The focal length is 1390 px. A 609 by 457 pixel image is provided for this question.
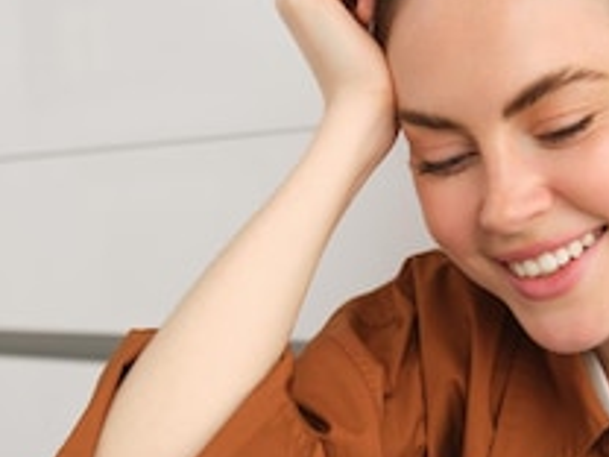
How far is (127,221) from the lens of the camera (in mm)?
1148

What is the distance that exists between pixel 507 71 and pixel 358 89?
144mm

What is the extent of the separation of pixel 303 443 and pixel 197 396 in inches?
2.5

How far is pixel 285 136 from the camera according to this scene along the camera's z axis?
1032mm

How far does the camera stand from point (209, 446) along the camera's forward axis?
0.74 meters

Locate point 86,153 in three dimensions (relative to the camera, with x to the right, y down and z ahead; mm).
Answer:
(-181, -63, 1176)

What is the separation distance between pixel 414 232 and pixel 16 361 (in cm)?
44

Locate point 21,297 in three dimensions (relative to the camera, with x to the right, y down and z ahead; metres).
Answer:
(-0.25, 0.06, 1.24)

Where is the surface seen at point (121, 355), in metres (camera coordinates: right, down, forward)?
(-0.11, 0.07, 0.83)

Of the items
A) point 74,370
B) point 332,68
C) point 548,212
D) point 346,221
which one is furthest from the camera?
point 74,370

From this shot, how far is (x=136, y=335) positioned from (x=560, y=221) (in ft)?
0.94

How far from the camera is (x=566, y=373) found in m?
0.78

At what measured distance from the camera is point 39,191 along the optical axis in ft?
3.99

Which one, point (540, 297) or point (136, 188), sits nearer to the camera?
point (540, 297)

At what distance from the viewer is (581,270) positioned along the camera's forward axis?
0.69 metres

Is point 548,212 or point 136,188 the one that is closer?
point 548,212

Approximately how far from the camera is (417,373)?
2.67 feet

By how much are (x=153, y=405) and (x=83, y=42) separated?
489 millimetres

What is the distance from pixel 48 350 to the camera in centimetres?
127

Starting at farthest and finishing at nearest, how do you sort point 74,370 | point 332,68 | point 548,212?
point 74,370, point 332,68, point 548,212

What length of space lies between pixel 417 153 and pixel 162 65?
0.43 metres

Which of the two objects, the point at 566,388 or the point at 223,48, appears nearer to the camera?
the point at 566,388

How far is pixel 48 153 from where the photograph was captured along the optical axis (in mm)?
1207
